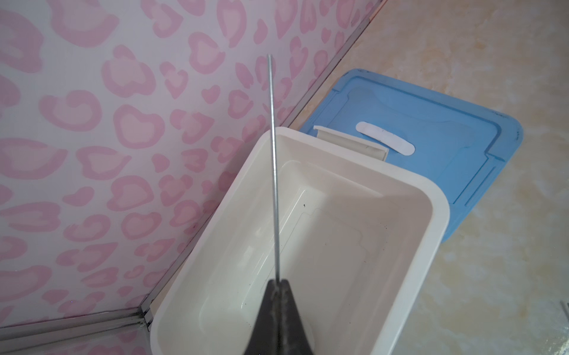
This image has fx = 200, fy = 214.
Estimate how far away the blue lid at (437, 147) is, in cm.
36.3
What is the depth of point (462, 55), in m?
0.394
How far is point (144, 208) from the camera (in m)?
0.400
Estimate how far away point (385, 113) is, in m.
0.404
